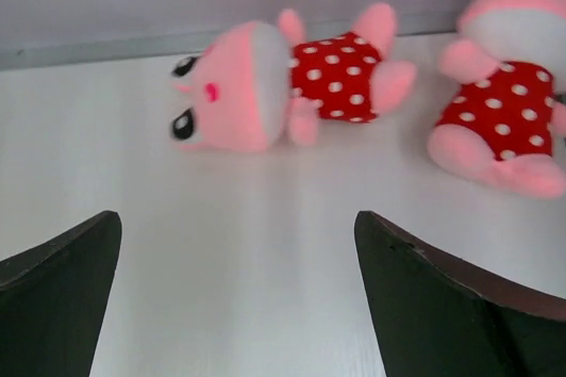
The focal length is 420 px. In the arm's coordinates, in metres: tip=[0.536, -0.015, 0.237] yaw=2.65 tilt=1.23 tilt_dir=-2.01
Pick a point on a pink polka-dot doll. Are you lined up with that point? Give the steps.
Pink polka-dot doll: at (518, 54)
Where the gripper would land if lowered straight down: (277, 274)
Offset right in the picture ≈ 0.187 m
Offset up in the picture ≈ 0.147 m
Picture right, in the arm's axes = (cos(yaw), sin(yaw)) = (cos(2.65), sin(2.65)) = (-0.882, 0.472)
Picture up, in the arm's axes = (-sin(yaw), cos(yaw)) = (-0.472, -0.882)
Move = offset right × picture right + offset up × picture up = 0.187 × (-0.882, 0.472) + 0.147 × (-0.472, -0.882) = (-0.234, -0.041) m
New position = tip + move = (0.536, -0.015) + (-0.234, -0.041) = (0.302, -0.056) m
Length of the move = √((-0.234)² + (-0.041)²) = 0.238 m
Lined up (within 0.02 m)? 0.238 ≥ 0.02, so no
